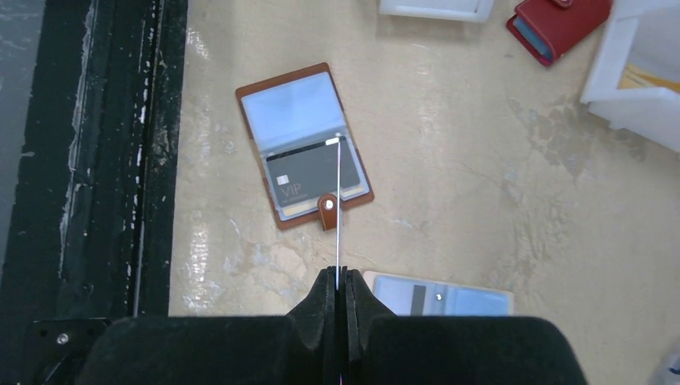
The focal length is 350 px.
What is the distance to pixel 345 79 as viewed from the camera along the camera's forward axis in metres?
0.39

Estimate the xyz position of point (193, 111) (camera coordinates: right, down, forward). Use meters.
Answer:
(-0.162, -0.091, 0.368)

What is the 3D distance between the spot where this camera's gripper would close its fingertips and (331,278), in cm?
3.4

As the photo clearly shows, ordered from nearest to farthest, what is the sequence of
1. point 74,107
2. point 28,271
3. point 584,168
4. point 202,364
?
point 202,364, point 28,271, point 74,107, point 584,168

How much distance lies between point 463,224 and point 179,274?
0.29m

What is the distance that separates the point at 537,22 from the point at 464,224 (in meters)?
0.24

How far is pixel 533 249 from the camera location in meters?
0.37

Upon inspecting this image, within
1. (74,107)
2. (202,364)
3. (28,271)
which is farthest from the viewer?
(74,107)

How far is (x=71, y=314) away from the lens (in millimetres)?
323

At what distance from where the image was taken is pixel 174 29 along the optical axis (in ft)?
1.25

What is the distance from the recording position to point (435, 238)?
365 millimetres

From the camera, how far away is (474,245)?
0.37 meters

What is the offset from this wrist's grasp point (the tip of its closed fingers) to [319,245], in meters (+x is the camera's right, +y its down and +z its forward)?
(-0.025, 0.022, 0.207)

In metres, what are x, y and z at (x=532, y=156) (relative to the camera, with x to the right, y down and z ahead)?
(0.208, -0.045, 0.388)

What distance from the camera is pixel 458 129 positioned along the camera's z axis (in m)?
0.39

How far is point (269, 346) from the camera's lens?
3.2 centimetres

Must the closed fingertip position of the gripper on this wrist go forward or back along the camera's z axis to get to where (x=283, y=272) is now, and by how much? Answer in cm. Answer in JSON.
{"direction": "forward", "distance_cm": 20.1}

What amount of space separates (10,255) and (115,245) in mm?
92

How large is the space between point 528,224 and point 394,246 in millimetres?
151

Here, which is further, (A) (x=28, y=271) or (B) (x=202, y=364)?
(A) (x=28, y=271)

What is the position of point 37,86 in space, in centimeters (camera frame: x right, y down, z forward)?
(-31.6, -11.3, 35.1)

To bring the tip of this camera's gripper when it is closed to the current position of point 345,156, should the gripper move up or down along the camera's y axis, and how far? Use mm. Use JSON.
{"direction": "up", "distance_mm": 69}

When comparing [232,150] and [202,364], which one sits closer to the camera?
[202,364]

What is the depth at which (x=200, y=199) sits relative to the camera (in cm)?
35.5

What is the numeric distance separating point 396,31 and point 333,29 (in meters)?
0.07

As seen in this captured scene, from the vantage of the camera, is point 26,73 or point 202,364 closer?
point 202,364

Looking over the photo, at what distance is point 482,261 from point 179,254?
31.0 cm
